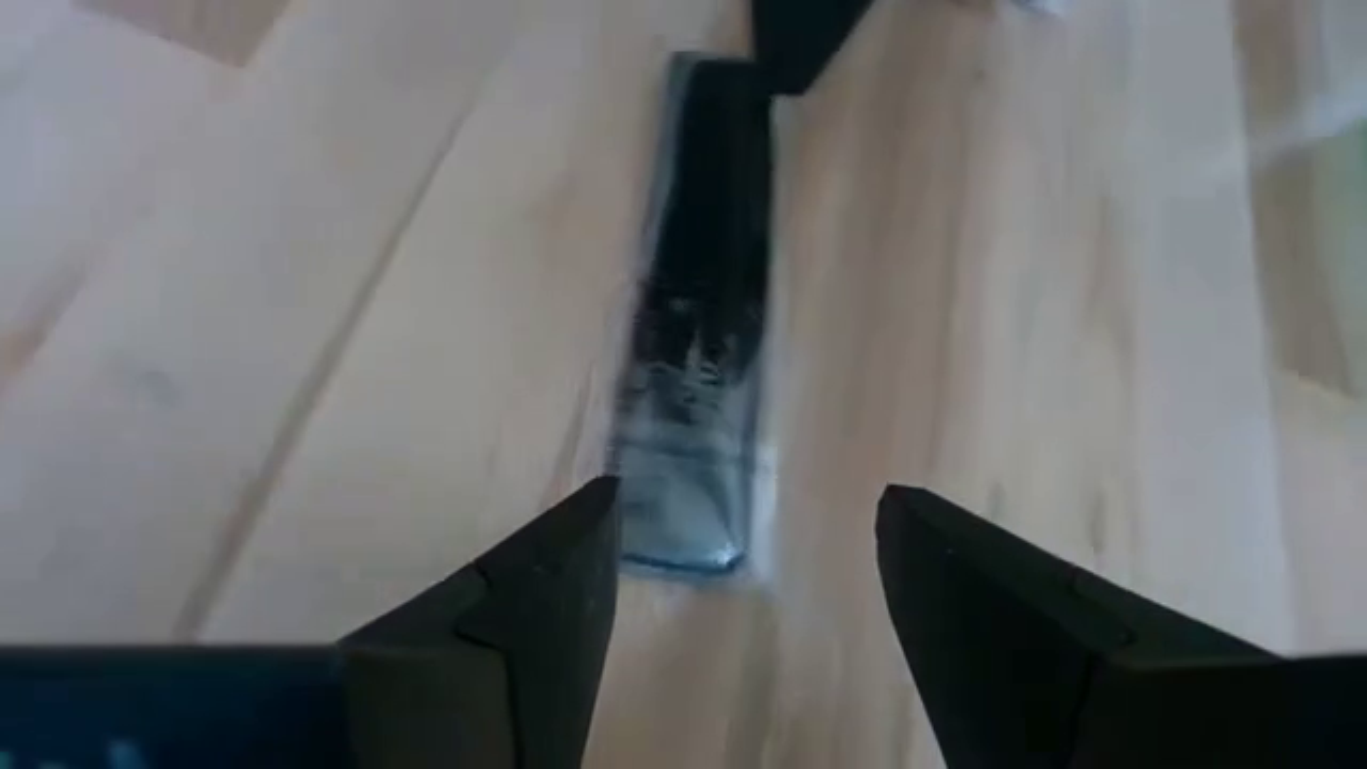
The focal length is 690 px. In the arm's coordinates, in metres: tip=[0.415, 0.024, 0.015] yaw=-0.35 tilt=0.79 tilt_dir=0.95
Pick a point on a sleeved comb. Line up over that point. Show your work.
Sleeved comb: pixel (701, 321)
Going straight down, the gripper lands at: (700, 537)
Error right in the picture ≈ 0.000 m
Error up in the picture ≈ 0.047 m
Picture right, in the arm's axes = (cos(yaw), sin(yaw)) = (cos(-0.35), sin(-0.35)) = (0.939, -0.343)
Picture up, in the arm's axes = (-sin(yaw), cos(yaw)) = (0.343, 0.939)
Move = error right · picture right + error up · picture up = 0.000 · (0.939, -0.343) + 0.047 · (0.343, 0.939) = (0.016, 0.044) m
Target = tip + move = (0.415, 0.024) + (0.016, 0.044) = (0.431, 0.068) m
Length of the move = √(0.016² + 0.044²) = 0.047 m
Lined up to begin with (within 0.02 m)? 0.047 ≥ 0.02, so no
